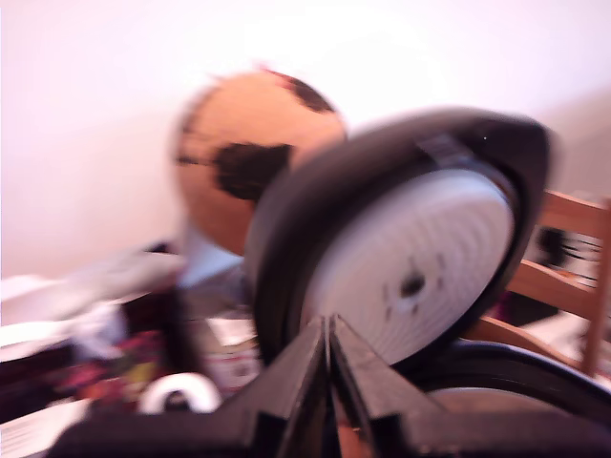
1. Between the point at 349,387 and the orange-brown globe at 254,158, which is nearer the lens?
The point at 349,387.
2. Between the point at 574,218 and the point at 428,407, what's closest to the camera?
The point at 428,407.
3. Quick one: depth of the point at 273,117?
Approx. 48.6 cm.
